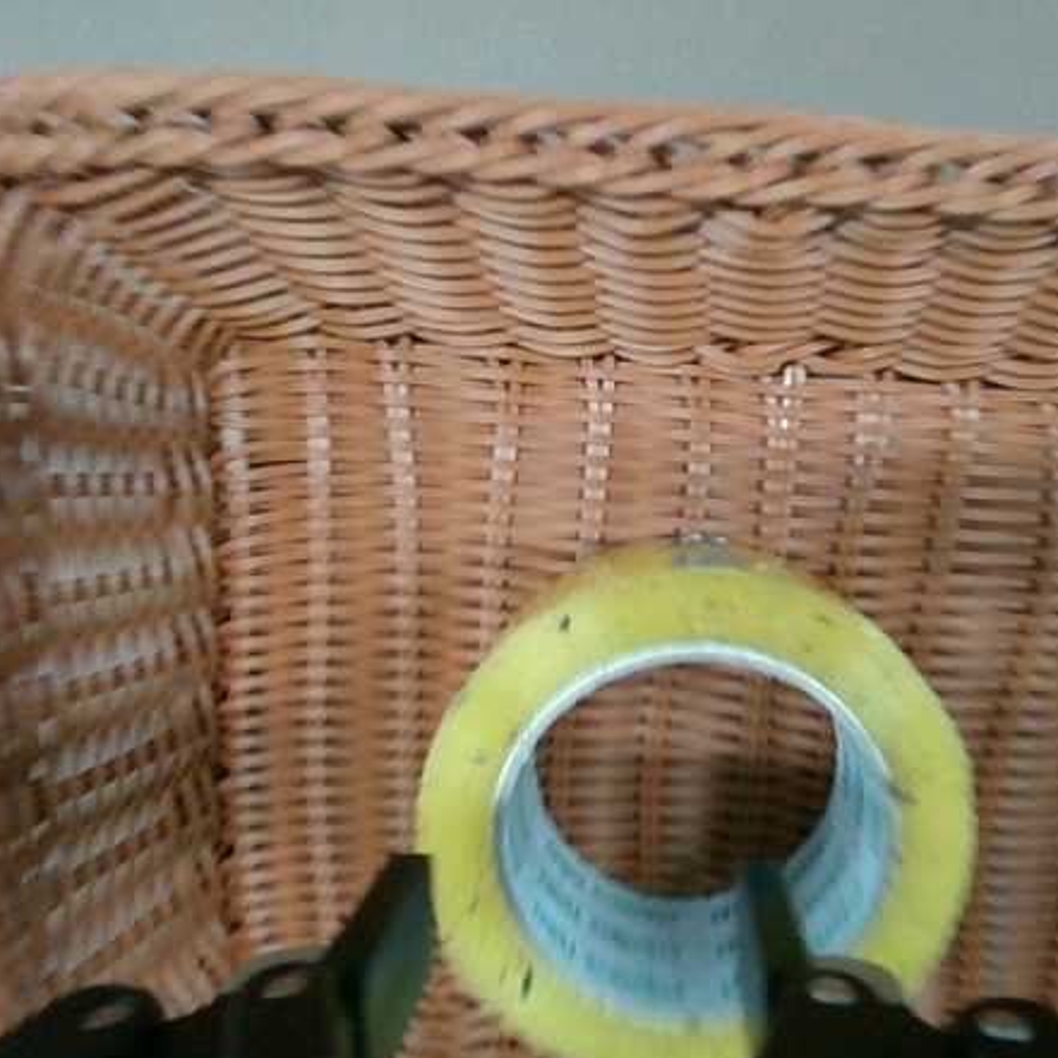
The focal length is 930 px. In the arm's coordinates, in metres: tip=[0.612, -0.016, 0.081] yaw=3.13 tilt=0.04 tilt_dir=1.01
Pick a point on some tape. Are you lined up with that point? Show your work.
Tape: at (696, 809)
Going straight down, the gripper lands at: (606, 791)
Gap right in the picture ≈ 0.023 m
Gap up in the picture ≈ -0.006 m
Picture right, in the arm's axes = (cos(yaw), sin(yaw)) = (cos(3.13), sin(3.13)) = (-1.000, 0.012)
Picture up, in the arm's axes = (-sin(yaw), cos(yaw)) = (-0.012, -1.000)
Move = gap right · picture right + gap up · picture up = 0.023 · (-1.000, 0.012) + (-0.006) · (-0.012, -1.000) = (-0.023, 0.006) m
Goal = tip + move = (0.612, -0.016) + (-0.023, 0.006) = (0.589, -0.010) m
Distance to move = √((-0.023)² + 0.006²) = 0.024 m
Lined up (within 0.02 m)? 0.024 ≥ 0.02, so no
